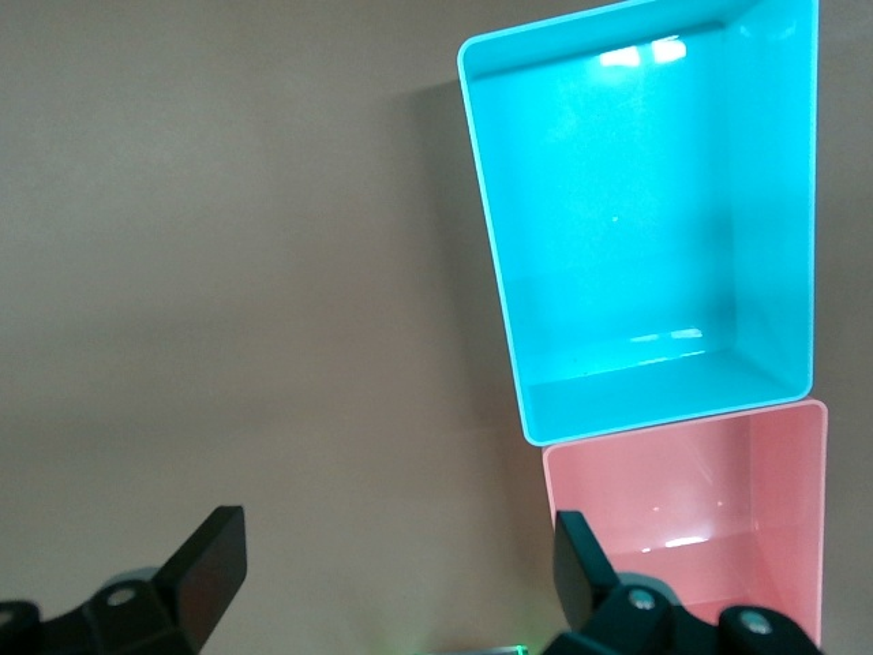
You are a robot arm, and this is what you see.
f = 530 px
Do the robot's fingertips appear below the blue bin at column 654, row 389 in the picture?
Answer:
yes
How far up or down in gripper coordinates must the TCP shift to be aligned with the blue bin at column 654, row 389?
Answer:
0.035 meters down
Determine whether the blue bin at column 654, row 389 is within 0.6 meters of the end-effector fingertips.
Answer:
yes
